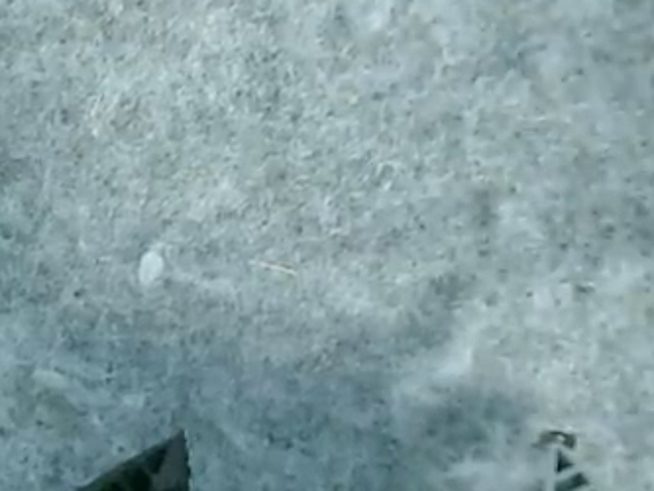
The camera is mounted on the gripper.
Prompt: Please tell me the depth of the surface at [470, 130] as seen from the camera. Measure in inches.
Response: approx. 5.7 inches

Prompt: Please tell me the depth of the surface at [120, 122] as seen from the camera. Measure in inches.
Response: approx. 6.0 inches

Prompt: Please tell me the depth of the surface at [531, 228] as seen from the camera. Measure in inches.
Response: approx. 5.6 inches

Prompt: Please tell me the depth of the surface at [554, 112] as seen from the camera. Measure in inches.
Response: approx. 5.7 inches

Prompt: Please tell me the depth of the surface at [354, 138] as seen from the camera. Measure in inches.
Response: approx. 5.8 inches

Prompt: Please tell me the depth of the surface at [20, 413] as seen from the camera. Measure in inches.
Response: approx. 5.6 inches

